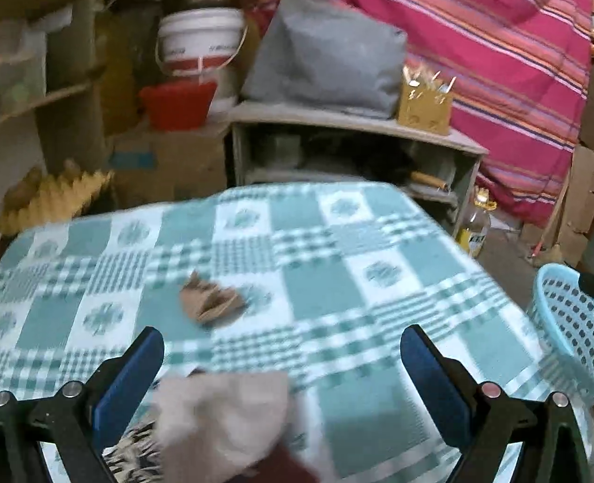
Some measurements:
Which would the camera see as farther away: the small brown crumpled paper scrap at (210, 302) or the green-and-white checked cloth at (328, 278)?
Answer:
green-and-white checked cloth
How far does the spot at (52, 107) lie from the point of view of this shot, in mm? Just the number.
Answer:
527
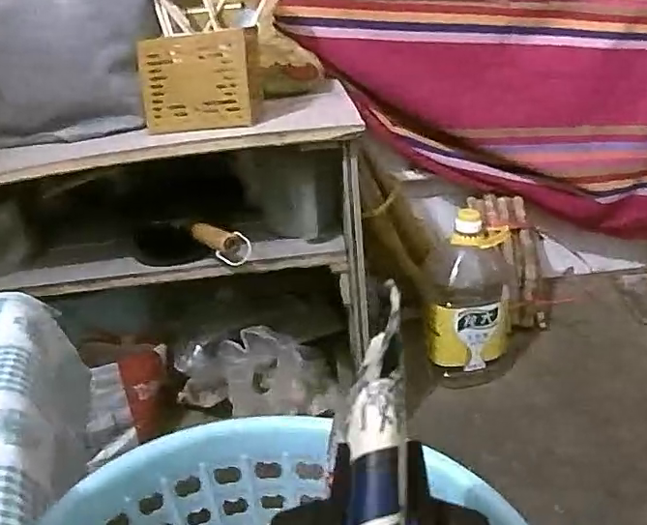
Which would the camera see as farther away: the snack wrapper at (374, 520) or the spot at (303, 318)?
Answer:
spot at (303, 318)
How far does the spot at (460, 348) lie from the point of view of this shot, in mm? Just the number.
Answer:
1057
